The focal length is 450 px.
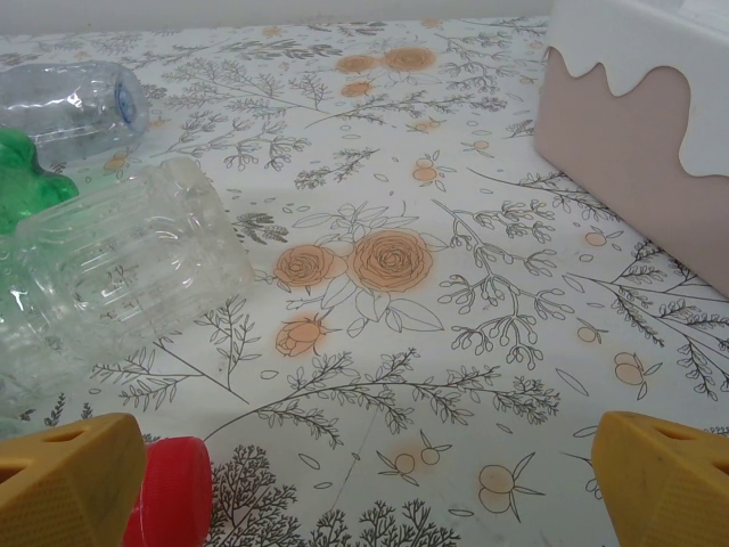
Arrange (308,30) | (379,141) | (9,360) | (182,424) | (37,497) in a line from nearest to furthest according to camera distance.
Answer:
(37,497), (9,360), (182,424), (379,141), (308,30)

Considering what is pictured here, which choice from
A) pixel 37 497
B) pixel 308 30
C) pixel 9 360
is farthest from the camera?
pixel 308 30

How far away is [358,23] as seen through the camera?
0.39 meters

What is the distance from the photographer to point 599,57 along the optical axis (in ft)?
0.61

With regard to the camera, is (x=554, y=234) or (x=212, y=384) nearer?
(x=212, y=384)

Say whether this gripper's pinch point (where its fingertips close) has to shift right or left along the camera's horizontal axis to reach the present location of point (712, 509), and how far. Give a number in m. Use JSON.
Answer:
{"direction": "right", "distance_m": 0.049}

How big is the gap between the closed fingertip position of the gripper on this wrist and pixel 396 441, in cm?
7.0

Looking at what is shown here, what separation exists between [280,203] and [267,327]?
0.08 m

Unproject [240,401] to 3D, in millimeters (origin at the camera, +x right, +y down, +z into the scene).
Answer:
(-48, 50, 172)

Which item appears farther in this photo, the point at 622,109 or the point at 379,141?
the point at 379,141

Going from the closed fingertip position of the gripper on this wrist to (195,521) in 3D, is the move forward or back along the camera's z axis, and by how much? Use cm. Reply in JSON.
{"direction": "forward", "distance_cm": 2.9}

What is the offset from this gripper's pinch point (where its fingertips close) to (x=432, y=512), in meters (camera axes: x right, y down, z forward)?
(0.021, 0.042, 0.049)

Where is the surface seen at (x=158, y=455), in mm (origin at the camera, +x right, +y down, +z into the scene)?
(-60, 53, 129)

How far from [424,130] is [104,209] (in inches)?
7.32

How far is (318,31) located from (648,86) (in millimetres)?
295

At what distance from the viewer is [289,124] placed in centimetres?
29.4

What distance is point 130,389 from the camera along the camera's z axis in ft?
0.59

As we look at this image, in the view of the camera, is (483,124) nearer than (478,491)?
No

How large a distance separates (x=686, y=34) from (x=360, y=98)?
0.640 ft

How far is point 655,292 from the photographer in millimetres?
188

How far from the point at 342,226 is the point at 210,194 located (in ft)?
0.26

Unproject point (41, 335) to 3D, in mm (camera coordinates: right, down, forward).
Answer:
(-105, 20, 143)

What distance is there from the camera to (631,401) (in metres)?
0.16

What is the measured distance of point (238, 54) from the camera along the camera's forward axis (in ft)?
1.21

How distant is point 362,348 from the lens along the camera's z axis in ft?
0.60

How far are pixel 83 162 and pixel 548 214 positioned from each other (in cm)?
27.4

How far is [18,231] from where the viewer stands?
0.505 feet
